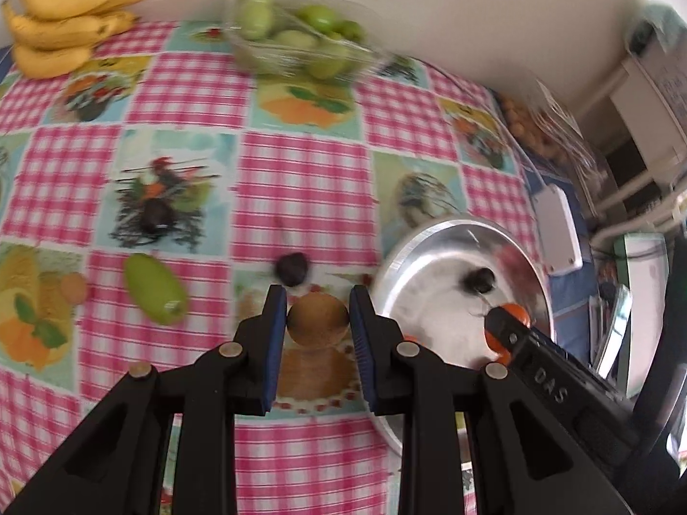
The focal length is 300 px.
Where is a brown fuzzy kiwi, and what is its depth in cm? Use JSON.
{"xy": [317, 317], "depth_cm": 11.8}
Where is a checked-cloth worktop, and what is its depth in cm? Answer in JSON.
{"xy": [171, 157], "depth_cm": 24.0}
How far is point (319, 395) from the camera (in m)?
0.20
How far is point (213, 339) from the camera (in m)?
0.20
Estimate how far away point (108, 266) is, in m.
0.19
